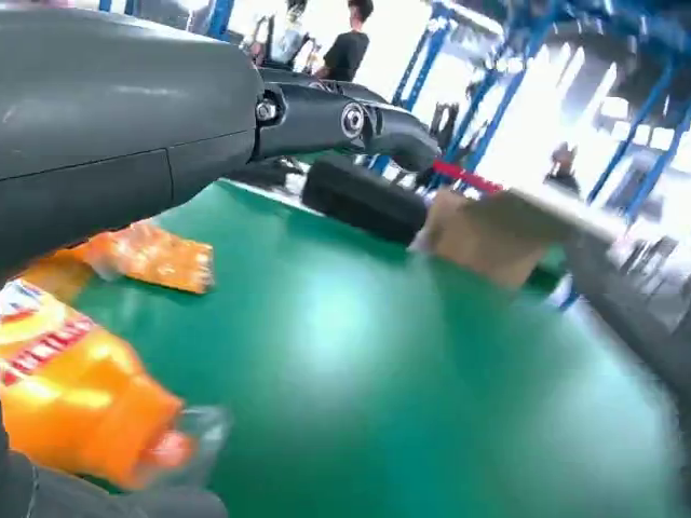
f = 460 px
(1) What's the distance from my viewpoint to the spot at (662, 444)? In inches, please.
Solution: 24.4 inches
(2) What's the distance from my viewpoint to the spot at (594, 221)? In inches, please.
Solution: 29.1 inches
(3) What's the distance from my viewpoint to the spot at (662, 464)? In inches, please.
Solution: 22.3 inches
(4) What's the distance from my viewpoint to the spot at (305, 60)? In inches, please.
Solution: 140.6 inches
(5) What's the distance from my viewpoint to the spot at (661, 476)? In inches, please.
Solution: 21.2 inches
